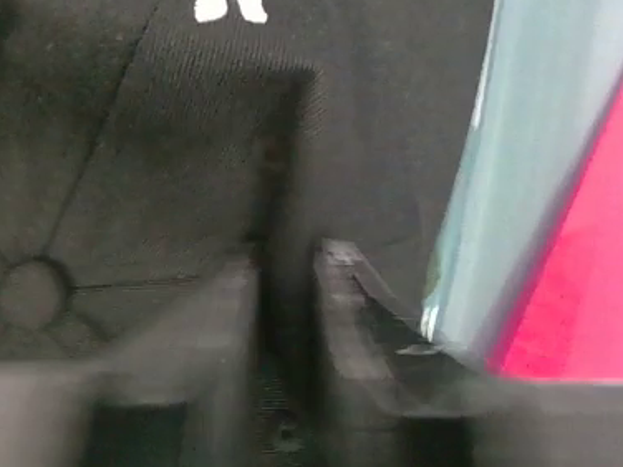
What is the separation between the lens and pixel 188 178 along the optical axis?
143 mm

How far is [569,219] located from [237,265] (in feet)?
0.459

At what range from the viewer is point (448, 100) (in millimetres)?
198

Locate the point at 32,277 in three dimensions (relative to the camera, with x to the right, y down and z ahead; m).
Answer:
(-0.065, 0.010, 0.149)

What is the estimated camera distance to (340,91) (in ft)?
0.453

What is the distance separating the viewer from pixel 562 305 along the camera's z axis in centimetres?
22.2

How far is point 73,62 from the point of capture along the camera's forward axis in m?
0.130

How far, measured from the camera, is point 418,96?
0.191 metres

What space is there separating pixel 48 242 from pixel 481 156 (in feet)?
0.451

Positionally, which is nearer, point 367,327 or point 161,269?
point 367,327

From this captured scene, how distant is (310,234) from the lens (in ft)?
0.454

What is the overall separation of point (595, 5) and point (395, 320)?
0.173 m

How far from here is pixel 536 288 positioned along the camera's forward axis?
22.1 cm

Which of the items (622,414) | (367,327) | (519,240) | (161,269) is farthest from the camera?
(519,240)

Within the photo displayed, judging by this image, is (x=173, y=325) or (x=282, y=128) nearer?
(x=173, y=325)

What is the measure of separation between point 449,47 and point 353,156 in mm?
75

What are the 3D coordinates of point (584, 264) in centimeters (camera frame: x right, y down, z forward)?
(9.1, 1.0, 22.2)

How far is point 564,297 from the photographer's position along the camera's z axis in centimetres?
22.2

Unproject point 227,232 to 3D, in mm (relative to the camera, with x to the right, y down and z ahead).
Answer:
(-19, 0, 146)

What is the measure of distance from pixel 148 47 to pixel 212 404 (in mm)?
87

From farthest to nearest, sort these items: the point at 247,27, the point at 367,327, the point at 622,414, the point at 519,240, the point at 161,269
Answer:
the point at 519,240 → the point at 161,269 → the point at 247,27 → the point at 367,327 → the point at 622,414

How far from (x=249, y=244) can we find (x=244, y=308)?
0.126 feet

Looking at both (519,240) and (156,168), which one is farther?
(519,240)
